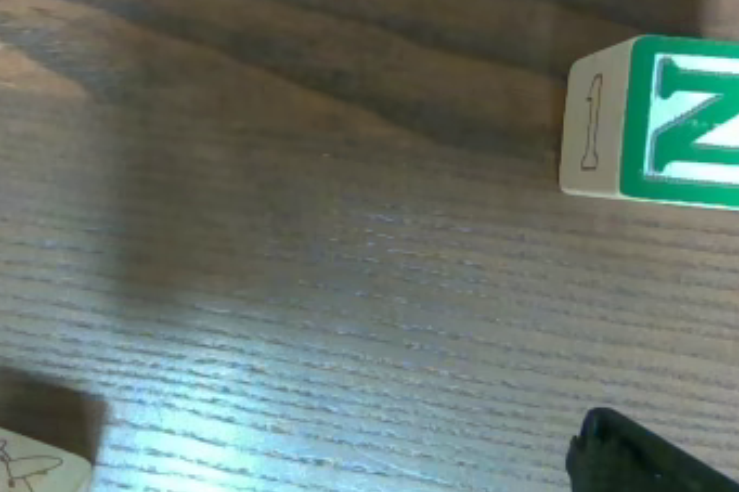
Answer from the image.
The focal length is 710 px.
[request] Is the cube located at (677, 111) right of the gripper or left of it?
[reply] Right
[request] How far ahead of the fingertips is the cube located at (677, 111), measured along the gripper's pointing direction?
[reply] 1.9 inches
